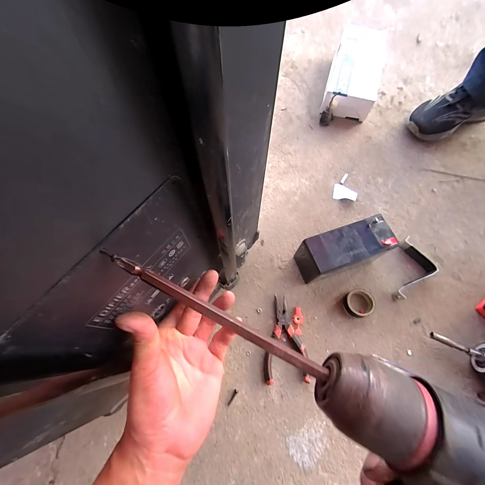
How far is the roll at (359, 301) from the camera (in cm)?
45.8
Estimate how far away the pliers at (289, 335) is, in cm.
44.0
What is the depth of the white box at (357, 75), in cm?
61.5
